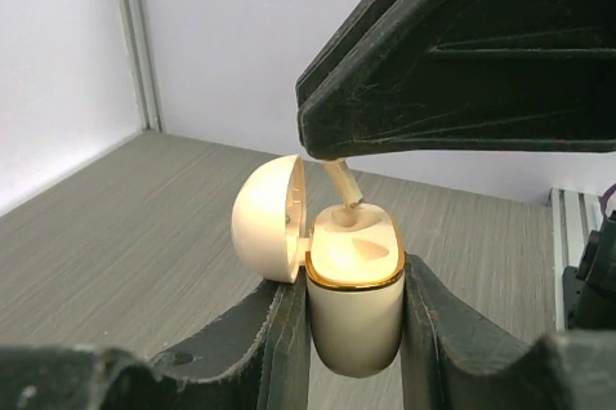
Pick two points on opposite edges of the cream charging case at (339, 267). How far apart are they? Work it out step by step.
Actual span ≈ 5.1 cm
Opposite edges: (258, 167), (399, 341)
Apparent span = √((399 − 258)² + (341 − 167)²) = 224 px
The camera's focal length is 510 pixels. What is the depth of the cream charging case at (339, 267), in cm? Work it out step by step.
Distance = focal length × actual span ÷ apparent span = 510 × 5.1 ÷ 224 = 11.6 cm
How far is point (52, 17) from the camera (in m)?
0.712
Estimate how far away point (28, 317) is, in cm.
50.9
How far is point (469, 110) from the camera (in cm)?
12.5
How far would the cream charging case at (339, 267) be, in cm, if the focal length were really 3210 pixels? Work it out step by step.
Distance = focal length × actual span ÷ apparent span = 3210 × 5.1 ÷ 224 = 73.1 cm
